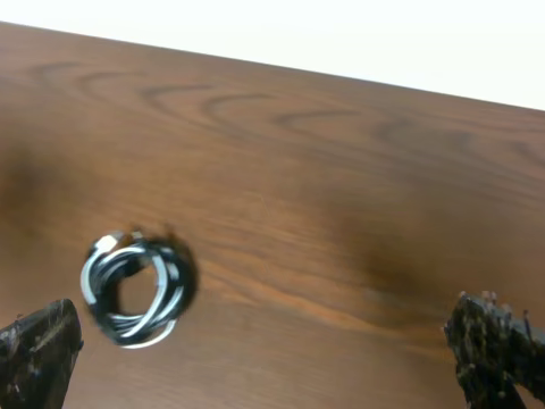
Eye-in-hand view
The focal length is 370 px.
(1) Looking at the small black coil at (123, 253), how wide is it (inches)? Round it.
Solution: 4 inches.
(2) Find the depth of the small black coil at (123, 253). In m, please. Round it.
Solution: 0.38 meters.
